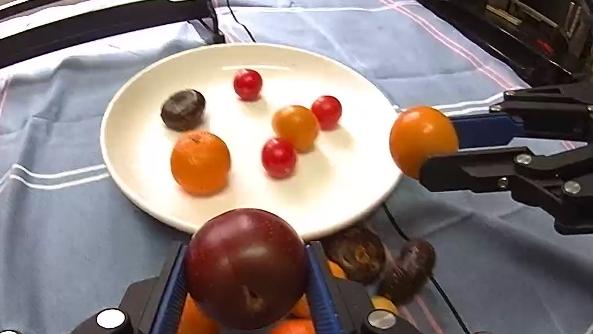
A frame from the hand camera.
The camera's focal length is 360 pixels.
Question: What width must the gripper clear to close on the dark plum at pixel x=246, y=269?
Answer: 3.9cm

